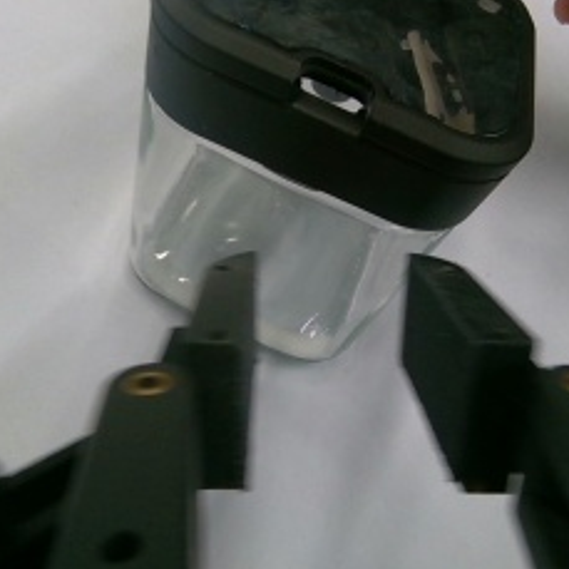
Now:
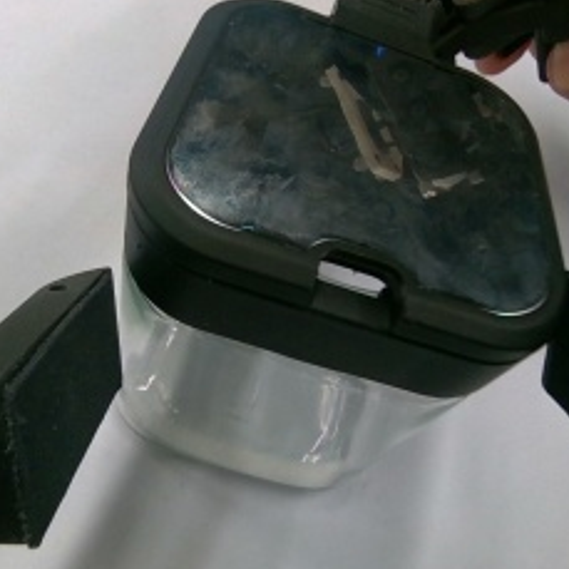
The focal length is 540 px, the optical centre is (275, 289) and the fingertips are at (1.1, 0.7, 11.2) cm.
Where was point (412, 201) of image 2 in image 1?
[398, 43]
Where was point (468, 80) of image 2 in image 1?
out of view
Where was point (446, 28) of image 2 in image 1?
out of view
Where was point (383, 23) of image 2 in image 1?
out of view
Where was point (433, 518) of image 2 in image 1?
[409, 408]
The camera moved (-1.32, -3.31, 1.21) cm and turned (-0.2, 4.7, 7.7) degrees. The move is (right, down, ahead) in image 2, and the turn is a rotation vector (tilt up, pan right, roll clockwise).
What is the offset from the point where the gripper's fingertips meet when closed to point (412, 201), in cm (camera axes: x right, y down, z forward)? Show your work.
In image 1: (398, 43)
Lens distortion: small
Corrected for the turn = (398, 43) rotated by (0.2, -4.7, -7.7) degrees = (319, 33)
Parallax in y = 33 - 201 = -168 px
Pixels from centre = 33 - 289 = -256 px
Depth = (focal length * move down - pixels from centre * move ahead) / parallax = (540 * (-3.31) - (-256) * 1.21) / (-168) = (-1787.4 - (-309.76)) / (-168) = -1477.64 / (-168) = 8.8 cm
Right of the camera = (x - centre x) * depth / focal length = (412 - 275) * 8.8 / 540 = 2.2 cm
Down from the camera = (y - centre y) * depth / focal length = (201 - 289) * 8.8 / 540 = -1.4 cm
Offset = (right, down, depth) - fingertips = (2.2, -1.4, 8.8) - (1.1, 0.7, 11.2) = (1.1, -2.1, -2.4) cm
Would the fingertips close on that exact spot? no
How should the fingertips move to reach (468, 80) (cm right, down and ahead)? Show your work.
In image 1: out of view, so can't triangulate
Depth by eye: about 11.1 cm
Right of the camera = (x - centre x) * depth / focal length = (468 - 275) * 11.1 / 540 = 4.0 cm
Down from the camera = (y - centre y) * depth / focal length = (80 - 289) * 11.1 / 540 = -4.3 cm
Offset = (right, down, depth) - fingertips = (4.0, -4.3, 11.1) - (1.1, 0.7, 11.2) = (2.9, -5.0, -0.1) cm
Would the fingertips close on that exact spot? no
